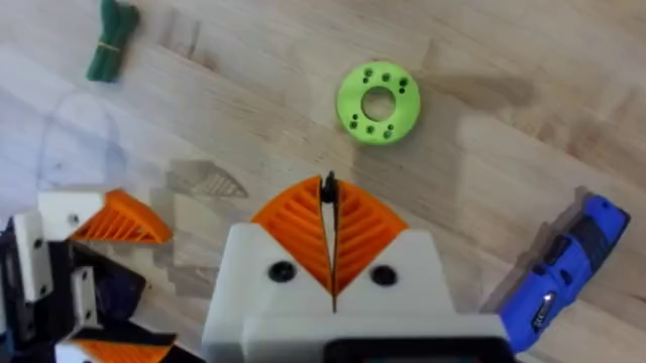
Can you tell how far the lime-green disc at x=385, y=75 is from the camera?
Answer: approximately 39.4 centimetres
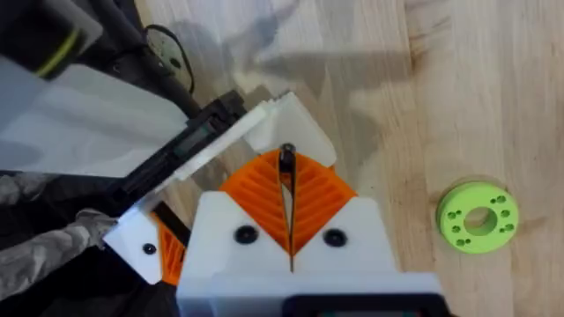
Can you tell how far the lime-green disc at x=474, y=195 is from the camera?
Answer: approximately 37.2 centimetres
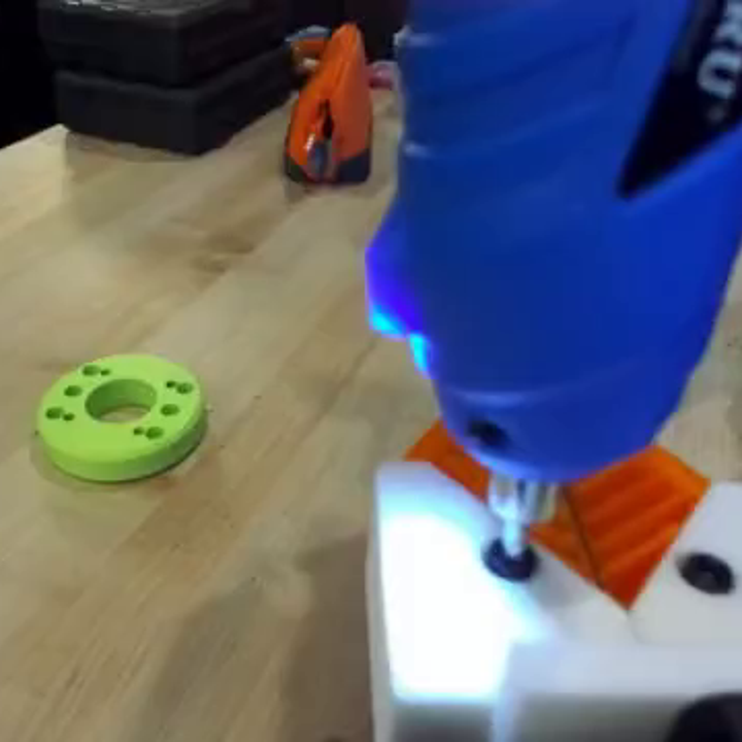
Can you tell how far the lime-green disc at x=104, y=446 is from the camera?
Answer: approximately 38.0 centimetres
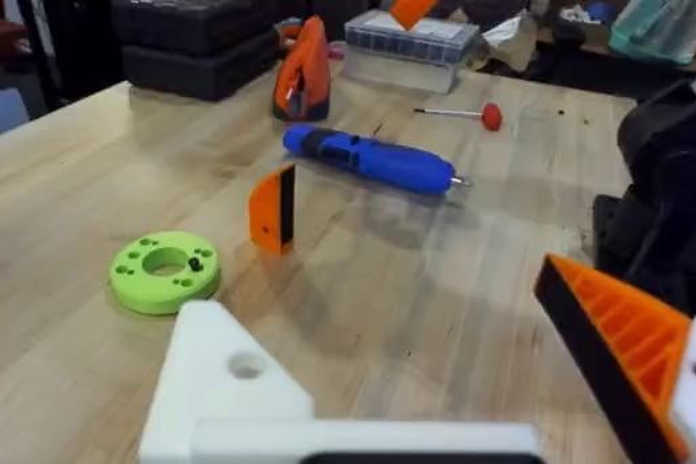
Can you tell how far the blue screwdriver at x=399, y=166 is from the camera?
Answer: approximately 53.3 centimetres
